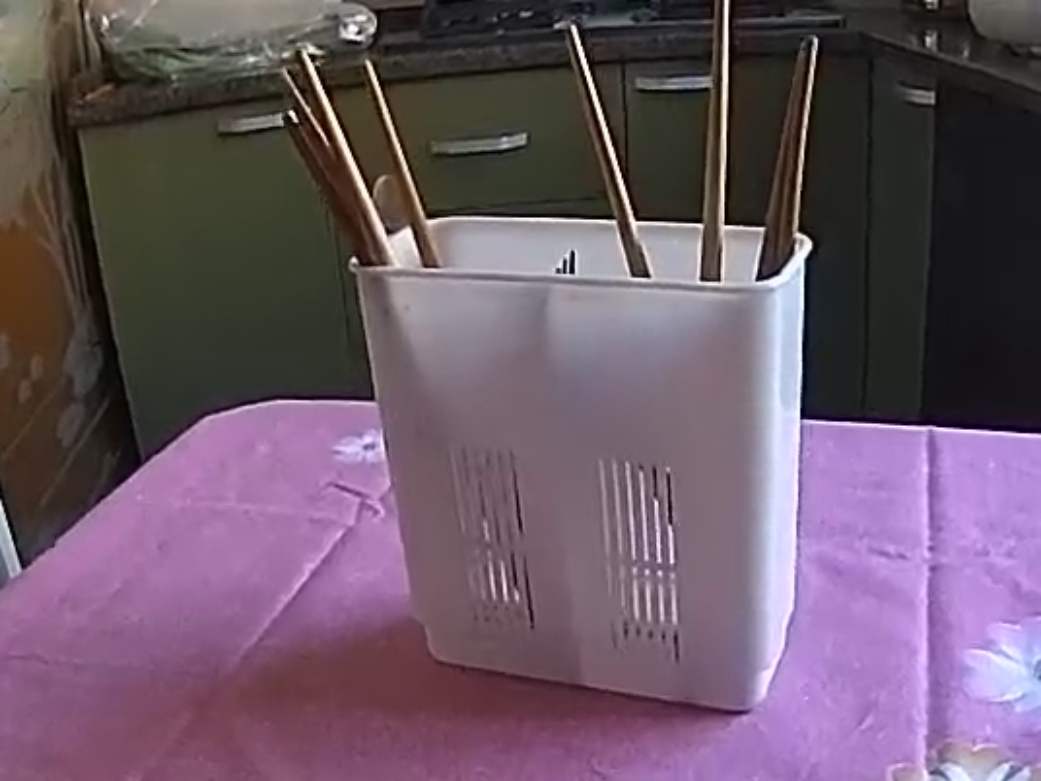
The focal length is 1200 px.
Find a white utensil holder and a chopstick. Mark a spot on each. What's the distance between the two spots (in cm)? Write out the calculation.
White utensil holder: at (599, 430), depth ≈ 37.3 cm
Chopstick: at (772, 245), depth ≈ 37.9 cm
Gap across the image ≈ 8.1 cm
Depth gap = 37.9 - 37.3 = 0.6 cm
Distance = √(gap across the image² + depth gap²) = √(8.1² + 0.6²) = 8.1 cm
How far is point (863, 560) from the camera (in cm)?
50.5
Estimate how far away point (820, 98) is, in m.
1.824
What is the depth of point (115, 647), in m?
0.460
